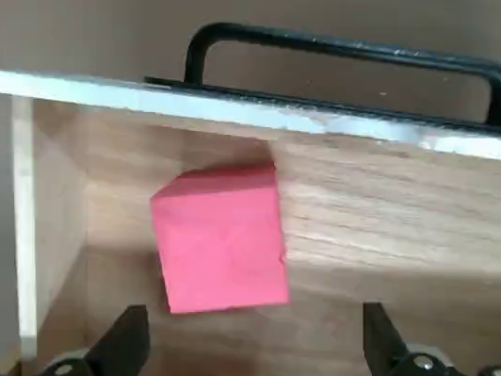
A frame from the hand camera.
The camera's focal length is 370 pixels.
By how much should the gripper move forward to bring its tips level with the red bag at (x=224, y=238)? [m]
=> 0.011
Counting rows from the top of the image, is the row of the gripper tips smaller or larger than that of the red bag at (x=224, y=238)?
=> larger
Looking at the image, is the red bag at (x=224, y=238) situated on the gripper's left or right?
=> left
